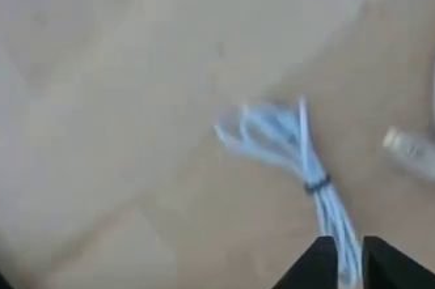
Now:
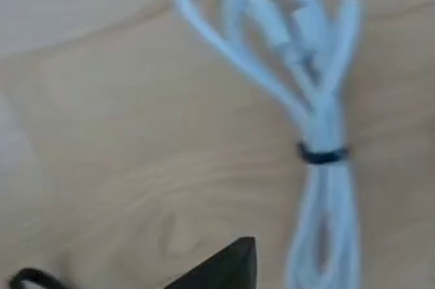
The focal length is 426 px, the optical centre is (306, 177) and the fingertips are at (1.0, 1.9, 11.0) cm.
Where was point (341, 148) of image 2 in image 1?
[324, 177]
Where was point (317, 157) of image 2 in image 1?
[314, 188]
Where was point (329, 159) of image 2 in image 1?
[320, 186]
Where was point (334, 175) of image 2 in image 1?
[326, 194]
